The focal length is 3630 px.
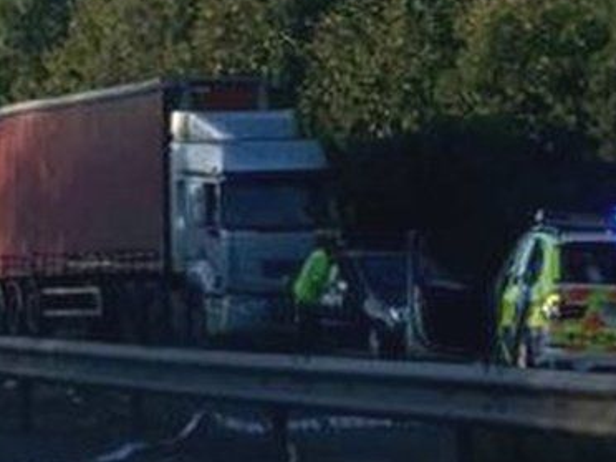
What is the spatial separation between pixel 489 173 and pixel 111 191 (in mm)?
10337

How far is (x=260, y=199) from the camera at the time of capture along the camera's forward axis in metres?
48.4

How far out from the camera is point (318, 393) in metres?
19.9

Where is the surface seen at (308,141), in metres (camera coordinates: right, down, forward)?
(0.01, -1.22, 49.64)

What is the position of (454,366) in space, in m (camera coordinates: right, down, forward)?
(0.74, 0.68, 18.24)

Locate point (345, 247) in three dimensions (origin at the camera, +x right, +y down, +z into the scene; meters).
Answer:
(0.48, 0.21, 46.35)

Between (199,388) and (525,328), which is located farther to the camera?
(525,328)

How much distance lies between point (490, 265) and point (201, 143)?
10.8 meters

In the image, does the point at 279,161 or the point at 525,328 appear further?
the point at 279,161

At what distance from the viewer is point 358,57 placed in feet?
260

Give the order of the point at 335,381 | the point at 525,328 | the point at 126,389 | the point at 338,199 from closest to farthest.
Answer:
the point at 335,381 < the point at 126,389 < the point at 525,328 < the point at 338,199

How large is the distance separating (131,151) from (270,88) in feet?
14.7

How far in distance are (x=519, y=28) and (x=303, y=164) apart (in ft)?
69.3

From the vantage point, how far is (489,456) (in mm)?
21032

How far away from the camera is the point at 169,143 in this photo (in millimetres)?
49495

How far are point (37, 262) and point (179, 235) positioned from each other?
7184mm

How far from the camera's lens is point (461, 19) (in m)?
75.7

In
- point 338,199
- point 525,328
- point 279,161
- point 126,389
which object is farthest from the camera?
point 338,199

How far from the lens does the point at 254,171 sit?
48311mm

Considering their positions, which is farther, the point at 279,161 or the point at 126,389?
the point at 279,161

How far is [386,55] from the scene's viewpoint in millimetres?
78156

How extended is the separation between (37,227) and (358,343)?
1390 cm

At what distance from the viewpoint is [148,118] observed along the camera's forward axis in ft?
165
